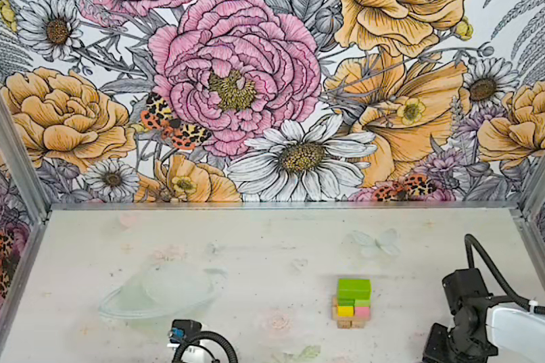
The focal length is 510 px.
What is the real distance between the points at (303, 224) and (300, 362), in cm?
36.9
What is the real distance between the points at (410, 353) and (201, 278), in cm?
45.5
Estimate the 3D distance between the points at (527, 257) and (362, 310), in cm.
43.7
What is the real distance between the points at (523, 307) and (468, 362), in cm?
18.6
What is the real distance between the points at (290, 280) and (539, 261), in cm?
57.2
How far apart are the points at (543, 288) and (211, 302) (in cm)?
70.8
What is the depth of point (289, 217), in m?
1.224
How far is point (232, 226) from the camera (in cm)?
121.1
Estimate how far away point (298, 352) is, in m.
0.988
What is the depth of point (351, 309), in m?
1.003
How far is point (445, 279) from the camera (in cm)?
84.5
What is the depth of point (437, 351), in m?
0.877
